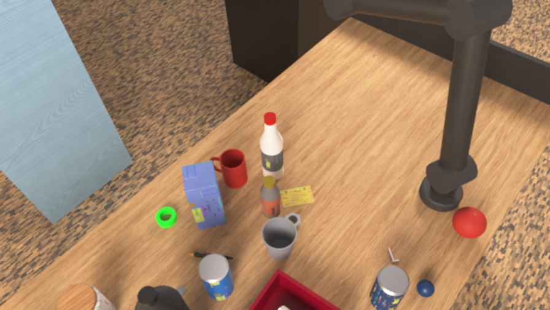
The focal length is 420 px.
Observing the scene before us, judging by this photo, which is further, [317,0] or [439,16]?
[317,0]

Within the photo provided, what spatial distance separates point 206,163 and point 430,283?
58.1 centimetres

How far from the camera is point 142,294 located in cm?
67.9

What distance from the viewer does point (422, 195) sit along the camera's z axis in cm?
111.0

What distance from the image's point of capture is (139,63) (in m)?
2.766

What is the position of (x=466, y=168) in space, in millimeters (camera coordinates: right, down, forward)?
(461, 32, 1008)

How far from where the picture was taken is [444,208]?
108.0cm

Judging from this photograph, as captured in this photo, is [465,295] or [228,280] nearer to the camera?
[228,280]

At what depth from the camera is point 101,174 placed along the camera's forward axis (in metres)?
2.132

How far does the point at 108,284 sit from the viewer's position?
3.317ft

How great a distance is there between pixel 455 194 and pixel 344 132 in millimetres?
362

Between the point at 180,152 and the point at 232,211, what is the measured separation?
4.139 feet

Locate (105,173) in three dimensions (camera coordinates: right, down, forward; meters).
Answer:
(-0.871, 0.096, 2.151)

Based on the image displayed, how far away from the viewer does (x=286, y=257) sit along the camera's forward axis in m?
1.032

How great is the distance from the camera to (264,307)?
0.964 m

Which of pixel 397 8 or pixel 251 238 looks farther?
pixel 251 238

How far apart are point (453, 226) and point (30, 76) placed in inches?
60.64
